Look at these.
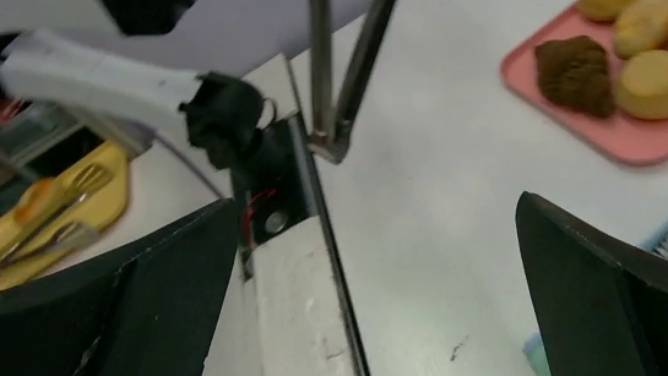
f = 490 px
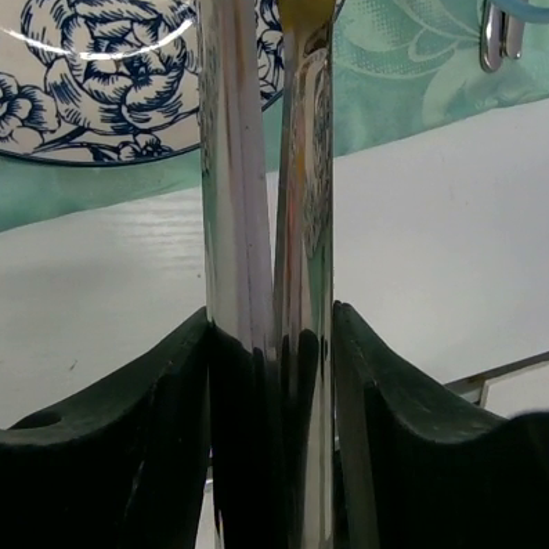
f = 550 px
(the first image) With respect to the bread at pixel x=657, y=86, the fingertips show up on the left side of the frame.
